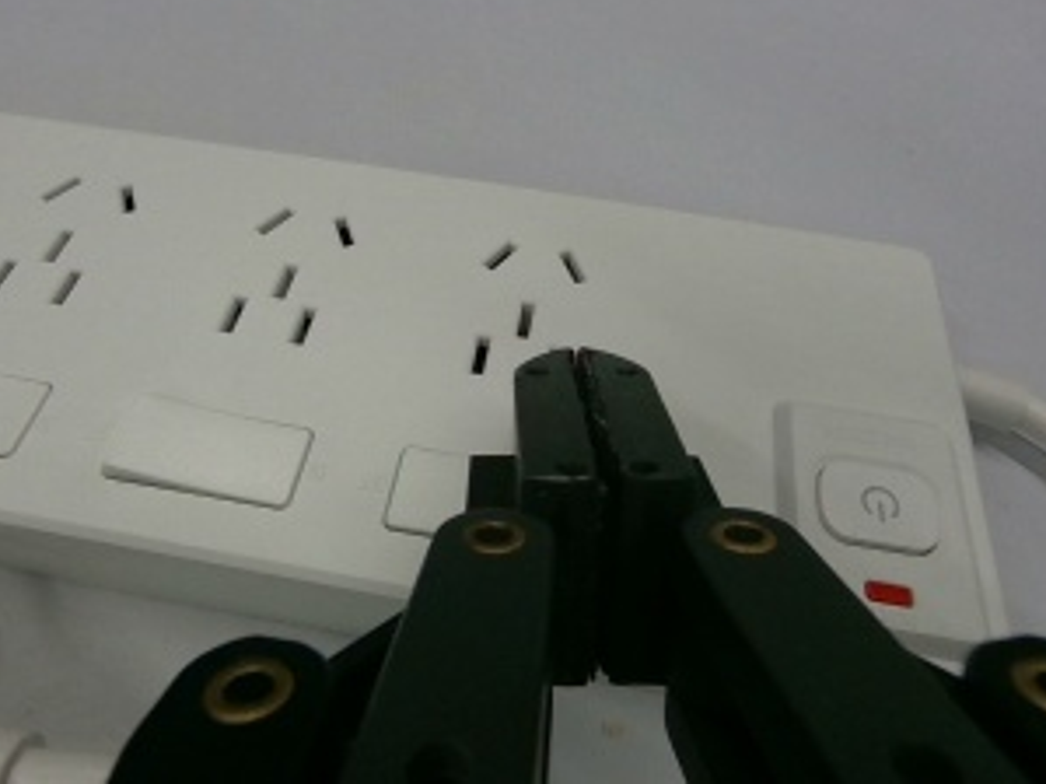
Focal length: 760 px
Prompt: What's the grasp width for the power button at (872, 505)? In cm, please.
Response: 1.8

